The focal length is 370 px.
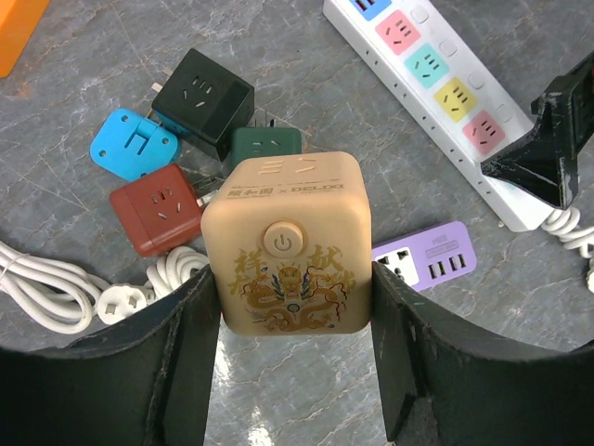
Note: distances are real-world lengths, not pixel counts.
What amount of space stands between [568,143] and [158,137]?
31.1 centimetres

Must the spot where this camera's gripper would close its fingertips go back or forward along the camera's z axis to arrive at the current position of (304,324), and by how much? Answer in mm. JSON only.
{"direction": "back", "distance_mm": 18}

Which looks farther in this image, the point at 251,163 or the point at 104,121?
the point at 104,121

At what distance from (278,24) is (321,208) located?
0.313 m

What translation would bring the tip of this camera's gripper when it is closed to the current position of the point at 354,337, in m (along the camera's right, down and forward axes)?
(0.051, 0.088, 0.194)

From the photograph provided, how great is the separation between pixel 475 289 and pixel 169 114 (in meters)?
0.326

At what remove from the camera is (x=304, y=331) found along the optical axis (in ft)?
0.435

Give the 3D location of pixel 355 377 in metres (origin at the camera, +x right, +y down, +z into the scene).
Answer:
(0.050, 0.144, 0.341)

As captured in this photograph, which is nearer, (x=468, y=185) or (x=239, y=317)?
(x=239, y=317)

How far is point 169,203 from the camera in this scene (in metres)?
0.275

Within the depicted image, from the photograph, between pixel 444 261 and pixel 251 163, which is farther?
pixel 444 261

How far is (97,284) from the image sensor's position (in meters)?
0.308

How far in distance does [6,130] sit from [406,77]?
36.2 cm

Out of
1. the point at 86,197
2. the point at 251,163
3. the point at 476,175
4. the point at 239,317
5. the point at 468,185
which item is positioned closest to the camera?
the point at 239,317

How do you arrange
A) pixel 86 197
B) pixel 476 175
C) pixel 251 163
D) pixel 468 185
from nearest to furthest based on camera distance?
pixel 251 163, pixel 86 197, pixel 476 175, pixel 468 185

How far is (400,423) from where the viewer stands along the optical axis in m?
0.096

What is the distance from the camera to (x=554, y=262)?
14.87 inches

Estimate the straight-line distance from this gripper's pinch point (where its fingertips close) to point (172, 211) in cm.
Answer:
16.1

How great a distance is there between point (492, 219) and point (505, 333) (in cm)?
11.5

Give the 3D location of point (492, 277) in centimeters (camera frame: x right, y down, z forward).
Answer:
(19.3, 5.4, 36.7)

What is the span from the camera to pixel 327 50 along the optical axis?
362 millimetres

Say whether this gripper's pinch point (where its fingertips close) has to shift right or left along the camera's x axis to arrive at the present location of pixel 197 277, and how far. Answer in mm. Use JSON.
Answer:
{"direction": "left", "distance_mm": 34}

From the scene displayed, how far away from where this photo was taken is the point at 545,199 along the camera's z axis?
286 mm

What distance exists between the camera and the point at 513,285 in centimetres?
36.9

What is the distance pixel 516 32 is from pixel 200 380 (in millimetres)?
467

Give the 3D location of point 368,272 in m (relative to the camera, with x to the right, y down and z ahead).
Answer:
(0.023, 0.016, 0.123)

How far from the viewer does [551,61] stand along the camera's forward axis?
1.300 ft
